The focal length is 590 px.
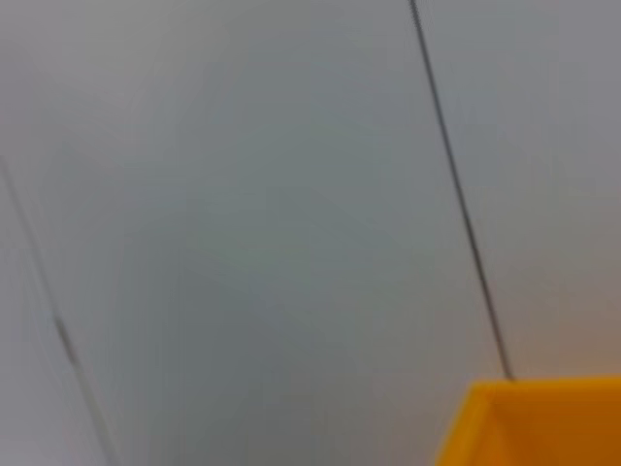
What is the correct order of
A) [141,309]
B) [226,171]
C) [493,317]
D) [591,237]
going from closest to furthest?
[591,237] < [493,317] < [226,171] < [141,309]

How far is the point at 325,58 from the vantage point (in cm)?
37.5

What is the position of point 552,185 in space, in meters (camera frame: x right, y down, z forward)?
(0.137, -0.028, 0.344)

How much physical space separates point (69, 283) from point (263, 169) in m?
0.246

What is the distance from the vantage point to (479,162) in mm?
358

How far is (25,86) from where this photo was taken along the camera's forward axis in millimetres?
497

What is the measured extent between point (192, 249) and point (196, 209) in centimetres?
3.4

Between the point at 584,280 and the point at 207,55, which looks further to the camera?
the point at 207,55

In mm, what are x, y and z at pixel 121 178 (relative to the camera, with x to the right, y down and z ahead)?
(-158, -45, 478)

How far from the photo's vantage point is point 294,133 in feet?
1.309

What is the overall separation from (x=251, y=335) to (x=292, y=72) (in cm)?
20.4

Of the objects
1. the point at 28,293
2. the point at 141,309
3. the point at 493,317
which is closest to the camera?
the point at 493,317

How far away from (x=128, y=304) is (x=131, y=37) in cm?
22.3

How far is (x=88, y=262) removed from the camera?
524 millimetres

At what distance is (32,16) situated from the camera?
471 millimetres

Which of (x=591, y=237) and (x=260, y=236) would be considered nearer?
(x=591, y=237)

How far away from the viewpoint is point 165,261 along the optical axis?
48.3 cm

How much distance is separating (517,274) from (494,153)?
77 mm

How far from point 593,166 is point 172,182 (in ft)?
0.964

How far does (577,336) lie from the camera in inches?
14.38

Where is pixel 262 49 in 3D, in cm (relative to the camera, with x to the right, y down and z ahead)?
(-3.6, -12.3, 39.2)

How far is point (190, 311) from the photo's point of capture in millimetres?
485

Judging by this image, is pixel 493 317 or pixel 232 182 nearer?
pixel 493 317
